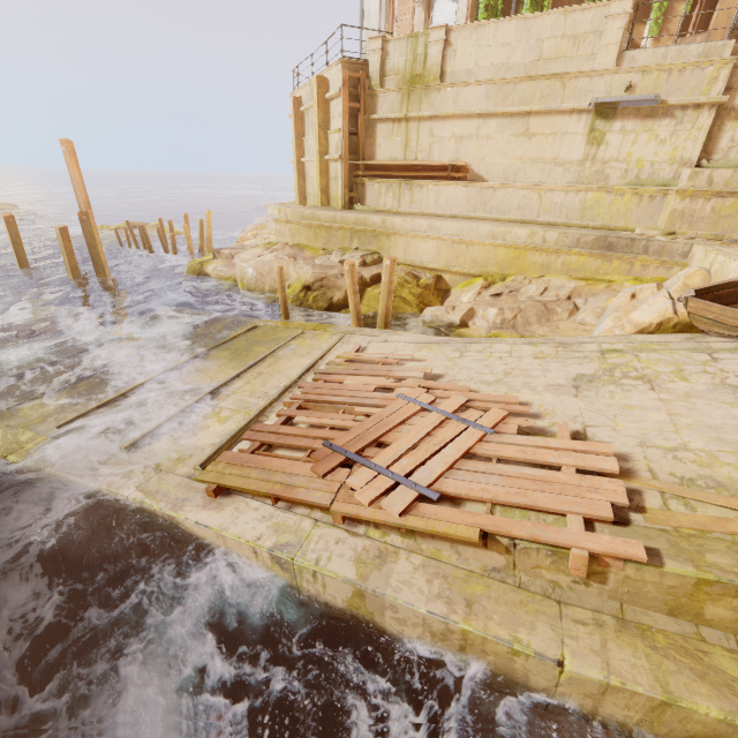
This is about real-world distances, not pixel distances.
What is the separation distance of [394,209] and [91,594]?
1443 centimetres

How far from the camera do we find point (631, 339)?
765 centimetres

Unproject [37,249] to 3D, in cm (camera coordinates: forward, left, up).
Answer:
(2539, 2281, 821)

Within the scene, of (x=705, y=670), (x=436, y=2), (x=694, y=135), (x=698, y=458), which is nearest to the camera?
(x=705, y=670)

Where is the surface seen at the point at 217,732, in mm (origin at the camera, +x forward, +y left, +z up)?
(3646, 1498, -3595)

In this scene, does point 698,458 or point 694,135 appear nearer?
point 698,458

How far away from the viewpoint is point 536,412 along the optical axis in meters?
5.92

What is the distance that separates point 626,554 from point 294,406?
5197 millimetres

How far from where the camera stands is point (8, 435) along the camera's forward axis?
21.1 feet

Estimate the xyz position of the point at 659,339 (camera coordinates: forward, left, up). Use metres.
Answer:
(7.45, -5.86, 0.59)

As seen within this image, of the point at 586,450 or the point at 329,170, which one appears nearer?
the point at 586,450

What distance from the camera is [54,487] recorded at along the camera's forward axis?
576 centimetres

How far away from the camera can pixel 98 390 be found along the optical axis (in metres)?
7.96

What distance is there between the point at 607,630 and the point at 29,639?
20.8ft

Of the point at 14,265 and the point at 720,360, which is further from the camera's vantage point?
the point at 14,265

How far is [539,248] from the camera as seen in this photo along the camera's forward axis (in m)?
11.1

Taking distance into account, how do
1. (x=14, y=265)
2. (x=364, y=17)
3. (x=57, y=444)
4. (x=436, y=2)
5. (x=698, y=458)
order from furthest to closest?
(x=14, y=265)
(x=364, y=17)
(x=436, y=2)
(x=57, y=444)
(x=698, y=458)

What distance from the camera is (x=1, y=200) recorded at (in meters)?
59.8

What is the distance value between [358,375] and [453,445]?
317 centimetres

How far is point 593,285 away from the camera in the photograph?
10258mm

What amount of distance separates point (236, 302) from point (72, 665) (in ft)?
41.5

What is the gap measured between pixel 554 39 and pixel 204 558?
51.1 feet

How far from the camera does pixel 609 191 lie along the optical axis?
11242 millimetres
